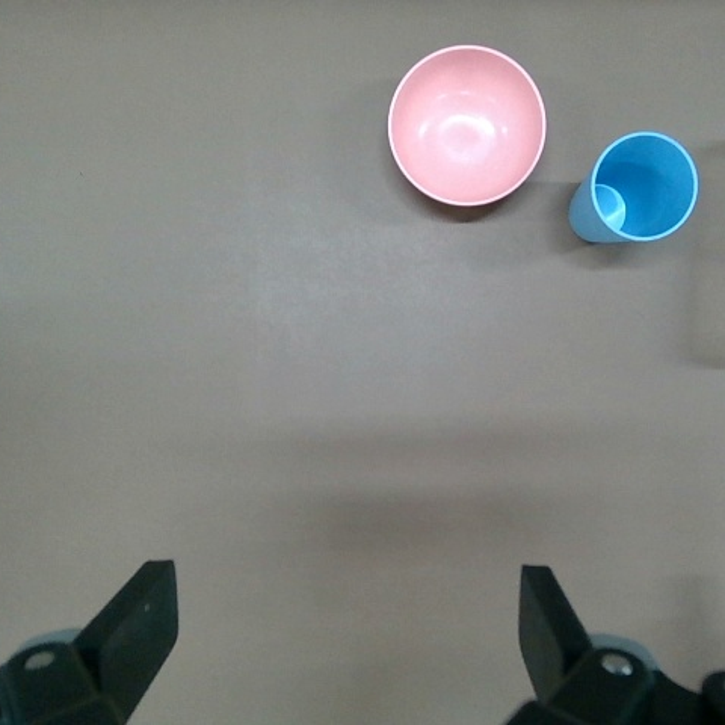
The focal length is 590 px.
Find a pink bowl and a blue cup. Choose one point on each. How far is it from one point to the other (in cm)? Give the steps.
Pink bowl: at (467, 124), depth ≈ 53.5 cm
Blue cup: at (638, 188), depth ≈ 51.8 cm
Offset across the image ≈ 16.3 cm
Depth offset = 53.5 - 51.8 = 1.7 cm
Straight-line distance = sqrt(offset across the image^2 + depth offset^2) = sqrt(16.3^2 + 1.7^2) = 16.4 cm
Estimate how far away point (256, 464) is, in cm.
56.8
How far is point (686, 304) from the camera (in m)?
0.559
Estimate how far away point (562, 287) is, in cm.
55.8
